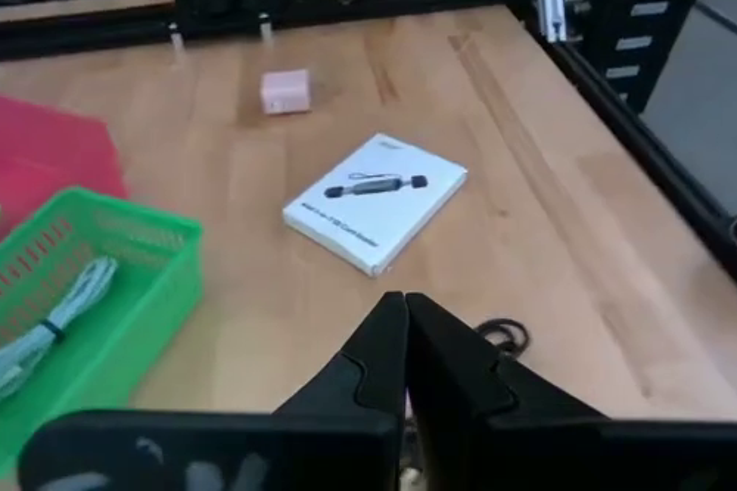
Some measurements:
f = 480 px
(1) I'm curious how wide the small pink cube at (286, 86) is.
Solution: approx. 4.4 cm
(2) distance the small pink cube at (286, 86) and the basket at (86, 226)
Solution: approx. 21.6 cm
(3) Need depth of the basket at (86, 226) from the camera.
Solution: approx. 32.0 cm
